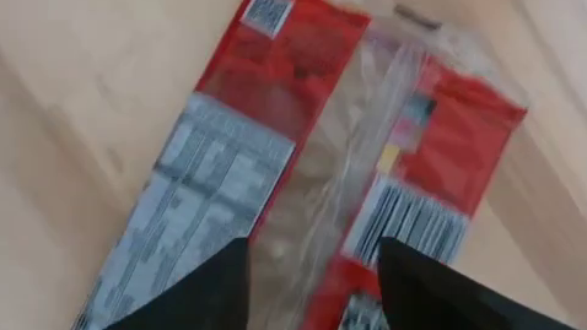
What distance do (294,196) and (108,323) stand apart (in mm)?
69

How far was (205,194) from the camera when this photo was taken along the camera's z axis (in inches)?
4.92

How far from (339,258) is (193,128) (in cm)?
6.3

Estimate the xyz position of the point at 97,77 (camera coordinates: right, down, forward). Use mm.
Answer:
(-62, -28, 125)

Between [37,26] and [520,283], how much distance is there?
0.602 feet

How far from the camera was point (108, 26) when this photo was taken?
12.7 cm

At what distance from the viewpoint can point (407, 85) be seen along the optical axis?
13.6 centimetres

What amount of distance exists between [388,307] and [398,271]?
13 millimetres

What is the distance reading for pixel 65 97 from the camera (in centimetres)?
12.3

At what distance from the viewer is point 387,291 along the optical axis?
0.097 m

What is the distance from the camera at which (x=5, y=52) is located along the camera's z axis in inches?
4.78

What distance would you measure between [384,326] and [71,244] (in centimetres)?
10.1

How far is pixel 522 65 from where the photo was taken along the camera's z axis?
0.473 ft

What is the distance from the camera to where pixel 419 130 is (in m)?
0.135

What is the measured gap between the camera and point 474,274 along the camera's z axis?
5.50 inches

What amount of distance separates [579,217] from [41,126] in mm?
186

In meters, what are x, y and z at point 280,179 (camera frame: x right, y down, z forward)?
(-0.004, 0.005, 0.129)

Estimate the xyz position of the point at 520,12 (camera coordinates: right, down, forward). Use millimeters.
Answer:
(80, -54, 145)

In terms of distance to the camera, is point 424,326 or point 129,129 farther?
point 129,129

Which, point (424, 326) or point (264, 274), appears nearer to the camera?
point (424, 326)

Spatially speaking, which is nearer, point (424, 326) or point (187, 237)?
point (424, 326)
